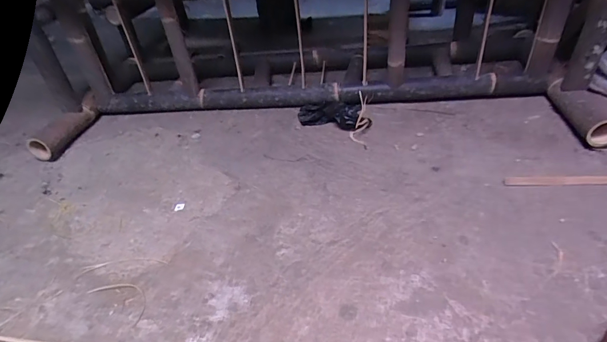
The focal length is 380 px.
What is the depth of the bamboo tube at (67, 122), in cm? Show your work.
Endpoints: (33, 156), (96, 105)
Physical size ~ 28.1 cm
Size in the image = sqrt((96 - 33)**2 + (156 - 105)**2) = 81 px
Depth = focal length * physical size / size in the image = 380 * 28.1 / 81 = 131.8 cm
